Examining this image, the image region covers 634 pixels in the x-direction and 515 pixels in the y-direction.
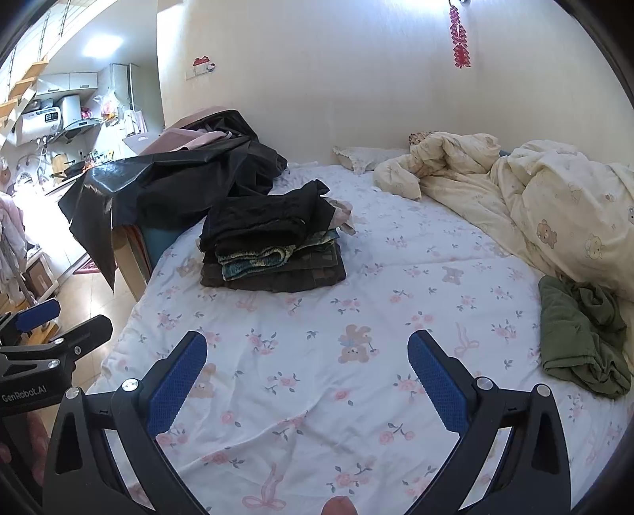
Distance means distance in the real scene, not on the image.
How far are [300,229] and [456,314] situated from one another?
1.006ft

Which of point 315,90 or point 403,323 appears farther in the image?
point 315,90

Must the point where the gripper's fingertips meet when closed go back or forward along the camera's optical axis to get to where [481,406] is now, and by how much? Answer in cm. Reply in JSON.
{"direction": "back", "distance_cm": 7.7}

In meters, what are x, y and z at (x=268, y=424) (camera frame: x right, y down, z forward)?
(-0.046, 0.193, 0.243)

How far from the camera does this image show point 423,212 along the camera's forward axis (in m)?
0.735

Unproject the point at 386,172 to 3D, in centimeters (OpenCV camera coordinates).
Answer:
(32.7, -37.1, 91.7)

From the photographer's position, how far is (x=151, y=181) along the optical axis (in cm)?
51.2

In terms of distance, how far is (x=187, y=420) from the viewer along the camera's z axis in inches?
9.43

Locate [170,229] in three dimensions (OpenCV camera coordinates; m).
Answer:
(-0.367, -0.091, 0.582)

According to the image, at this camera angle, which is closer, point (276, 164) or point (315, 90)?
point (276, 164)

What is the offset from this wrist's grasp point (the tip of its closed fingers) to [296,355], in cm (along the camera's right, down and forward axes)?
(-1.7, 9.8, 21.0)

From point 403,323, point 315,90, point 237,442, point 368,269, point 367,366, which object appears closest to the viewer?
point 237,442

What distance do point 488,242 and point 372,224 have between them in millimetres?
342

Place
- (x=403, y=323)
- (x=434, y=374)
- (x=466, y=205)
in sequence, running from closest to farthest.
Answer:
(x=434, y=374) → (x=403, y=323) → (x=466, y=205)

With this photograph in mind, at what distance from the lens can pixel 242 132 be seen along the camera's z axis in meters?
1.306

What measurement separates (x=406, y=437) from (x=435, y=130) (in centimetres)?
175.9

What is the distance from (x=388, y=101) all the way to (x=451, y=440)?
1.701 metres

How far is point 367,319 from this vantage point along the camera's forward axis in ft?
1.280

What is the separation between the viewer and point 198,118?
1.176 metres

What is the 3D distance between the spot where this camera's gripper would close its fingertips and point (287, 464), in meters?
0.198

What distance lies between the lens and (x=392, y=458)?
19.4cm

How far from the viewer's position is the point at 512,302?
0.347 m

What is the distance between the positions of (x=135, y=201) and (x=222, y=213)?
0.709 ft

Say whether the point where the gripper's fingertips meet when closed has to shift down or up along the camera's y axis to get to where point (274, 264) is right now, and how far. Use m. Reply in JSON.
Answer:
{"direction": "up", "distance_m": 0.034}

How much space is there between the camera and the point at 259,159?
0.992m

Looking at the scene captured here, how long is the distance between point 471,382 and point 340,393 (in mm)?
251

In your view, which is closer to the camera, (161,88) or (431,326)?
(431,326)
